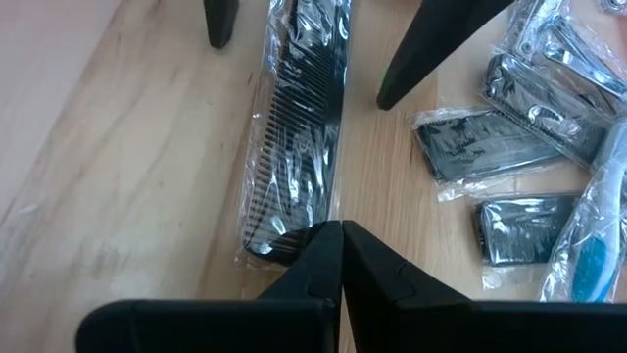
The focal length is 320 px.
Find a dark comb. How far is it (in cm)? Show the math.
Pixel: (297, 137)
Edges: (260, 127), (338, 136)
Size in pixels = √((338 - 260)² + (136 - 127)²) = 79 px
True size ≈ 2.6 cm
Depth = focal length × true size / size in pixels = 320 × 2.6 / 79 = 10.5 cm
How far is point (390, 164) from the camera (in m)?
0.120
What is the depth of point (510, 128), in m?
0.131
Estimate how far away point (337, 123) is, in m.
0.108
